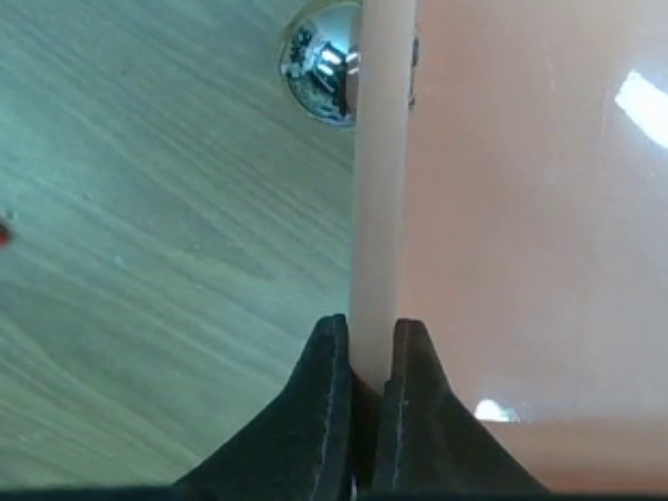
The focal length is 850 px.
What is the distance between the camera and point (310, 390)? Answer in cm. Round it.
11 cm
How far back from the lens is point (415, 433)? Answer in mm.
92 mm
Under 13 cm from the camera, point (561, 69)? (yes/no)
No
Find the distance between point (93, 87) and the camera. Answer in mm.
340 mm
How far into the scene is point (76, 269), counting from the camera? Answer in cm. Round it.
36 cm
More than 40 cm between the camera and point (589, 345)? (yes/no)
No
